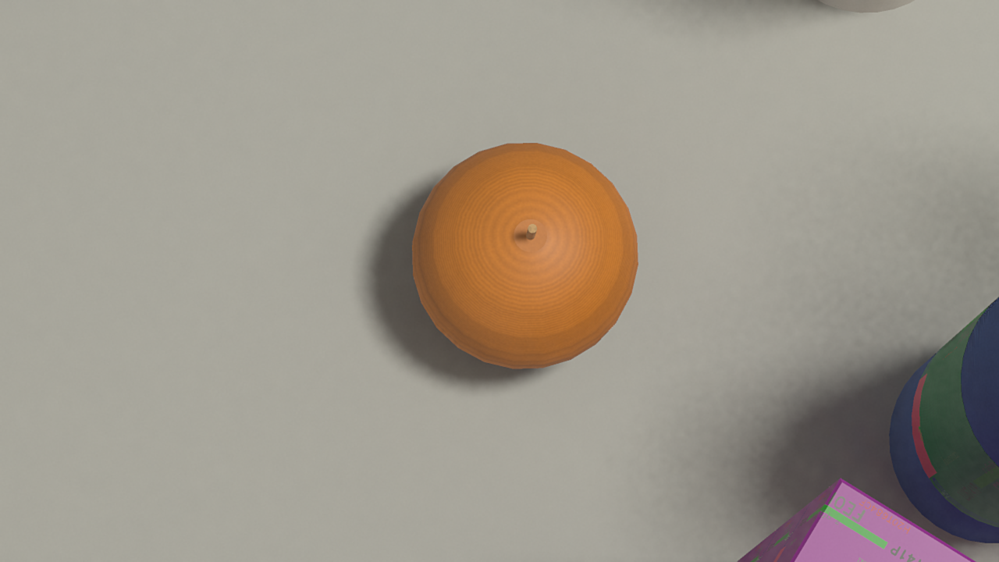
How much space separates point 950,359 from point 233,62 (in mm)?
238

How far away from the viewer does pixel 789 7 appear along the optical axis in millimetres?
982

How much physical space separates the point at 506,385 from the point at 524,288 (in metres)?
0.060

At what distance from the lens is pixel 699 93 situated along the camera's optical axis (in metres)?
0.976

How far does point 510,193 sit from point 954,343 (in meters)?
0.129

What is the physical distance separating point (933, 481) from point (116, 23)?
27.5 centimetres

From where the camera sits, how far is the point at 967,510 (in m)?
0.911

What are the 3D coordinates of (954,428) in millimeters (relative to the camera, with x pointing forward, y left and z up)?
(863, -120, -39)

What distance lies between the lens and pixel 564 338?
0.916m

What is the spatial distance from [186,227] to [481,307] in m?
0.104

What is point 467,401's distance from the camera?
957 mm

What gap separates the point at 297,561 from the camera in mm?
946

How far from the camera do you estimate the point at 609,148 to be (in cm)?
97.2

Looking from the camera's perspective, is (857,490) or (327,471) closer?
(857,490)

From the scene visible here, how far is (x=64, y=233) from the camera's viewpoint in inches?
37.80

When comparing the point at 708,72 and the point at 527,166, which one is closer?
the point at 527,166

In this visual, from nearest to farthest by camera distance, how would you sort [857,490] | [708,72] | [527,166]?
[857,490]
[527,166]
[708,72]

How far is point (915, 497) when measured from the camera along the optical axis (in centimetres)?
94.7

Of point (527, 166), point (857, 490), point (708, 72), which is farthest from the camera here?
point (708, 72)

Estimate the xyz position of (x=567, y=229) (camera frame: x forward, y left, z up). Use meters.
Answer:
(0.908, -0.019, 0.014)

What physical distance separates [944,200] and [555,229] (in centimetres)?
13.5

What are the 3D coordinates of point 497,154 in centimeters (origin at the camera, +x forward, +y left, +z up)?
(92.2, 0.1, 3.5)
